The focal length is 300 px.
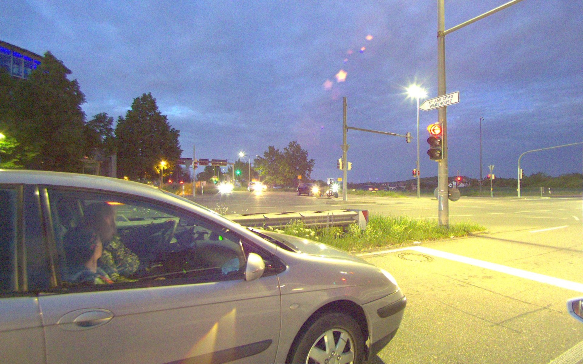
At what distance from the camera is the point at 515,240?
26.8ft

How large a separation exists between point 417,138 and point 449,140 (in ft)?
81.0

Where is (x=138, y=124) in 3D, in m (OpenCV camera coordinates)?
(-20.29, -7.51, 39.06)

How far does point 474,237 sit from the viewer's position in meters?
8.59

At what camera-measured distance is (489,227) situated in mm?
10674

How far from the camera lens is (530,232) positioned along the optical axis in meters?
9.59

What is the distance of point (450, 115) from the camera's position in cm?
966

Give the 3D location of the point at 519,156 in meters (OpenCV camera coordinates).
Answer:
(27.80, -3.30, 36.73)

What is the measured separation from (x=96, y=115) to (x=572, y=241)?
3620 centimetres

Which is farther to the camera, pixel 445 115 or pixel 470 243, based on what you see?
pixel 445 115

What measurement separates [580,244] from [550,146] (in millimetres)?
35312

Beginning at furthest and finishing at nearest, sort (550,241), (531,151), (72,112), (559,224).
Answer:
(531,151) > (72,112) > (559,224) > (550,241)

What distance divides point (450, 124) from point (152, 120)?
129 ft

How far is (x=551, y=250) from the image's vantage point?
697 centimetres

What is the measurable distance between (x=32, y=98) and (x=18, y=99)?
1.48m

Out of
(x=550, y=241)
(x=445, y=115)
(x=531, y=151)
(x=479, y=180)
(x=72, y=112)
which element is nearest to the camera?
(x=550, y=241)

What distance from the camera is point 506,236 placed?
8.75 m

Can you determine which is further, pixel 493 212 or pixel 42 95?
pixel 42 95

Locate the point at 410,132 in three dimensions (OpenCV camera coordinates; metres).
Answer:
(11.12, -4.75, 28.50)

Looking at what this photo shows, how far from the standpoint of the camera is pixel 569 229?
34.5 feet

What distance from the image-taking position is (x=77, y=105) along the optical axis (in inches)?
1088

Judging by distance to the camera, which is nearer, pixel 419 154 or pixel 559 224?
pixel 559 224

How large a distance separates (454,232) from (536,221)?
6.57m
